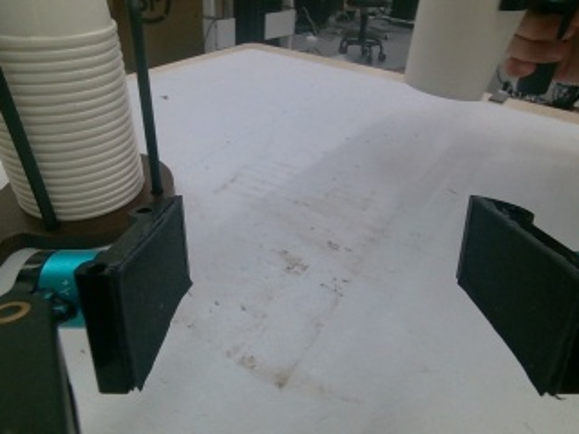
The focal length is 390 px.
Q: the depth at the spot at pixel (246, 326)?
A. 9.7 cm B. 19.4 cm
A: B. 19.4 cm
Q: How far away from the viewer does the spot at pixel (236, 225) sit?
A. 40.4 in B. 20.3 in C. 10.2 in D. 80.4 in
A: C. 10.2 in
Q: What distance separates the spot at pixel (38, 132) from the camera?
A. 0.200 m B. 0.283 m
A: A. 0.200 m
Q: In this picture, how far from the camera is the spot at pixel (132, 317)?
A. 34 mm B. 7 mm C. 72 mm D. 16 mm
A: C. 72 mm
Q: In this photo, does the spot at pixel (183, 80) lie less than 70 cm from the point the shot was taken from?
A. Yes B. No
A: A. Yes
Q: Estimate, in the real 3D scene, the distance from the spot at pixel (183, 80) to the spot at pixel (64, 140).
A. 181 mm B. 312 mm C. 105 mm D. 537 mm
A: B. 312 mm
